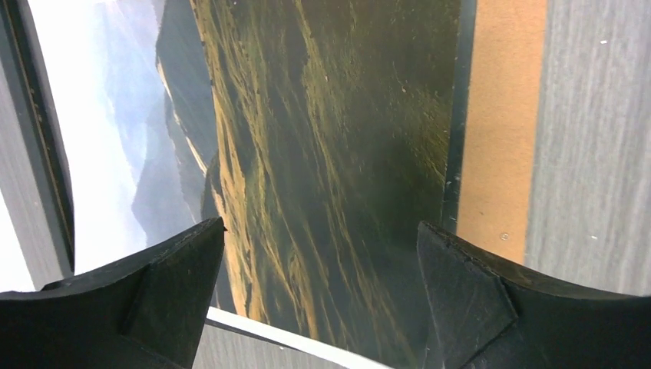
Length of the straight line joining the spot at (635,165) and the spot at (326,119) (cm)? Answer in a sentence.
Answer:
A straight line from the spot at (635,165) to the spot at (326,119) would be 18.7 cm long.
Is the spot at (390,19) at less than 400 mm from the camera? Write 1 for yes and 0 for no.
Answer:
1
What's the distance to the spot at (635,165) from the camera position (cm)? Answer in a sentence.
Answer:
Looking through the camera, the spot at (635,165) is about 18.8 cm away.
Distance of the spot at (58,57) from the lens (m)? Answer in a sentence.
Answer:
The range from the camera to the spot at (58,57) is 0.321 m.
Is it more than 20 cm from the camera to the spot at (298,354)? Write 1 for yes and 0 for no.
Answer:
1
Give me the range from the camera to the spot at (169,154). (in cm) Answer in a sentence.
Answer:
The spot at (169,154) is at a depth of 30.4 cm.
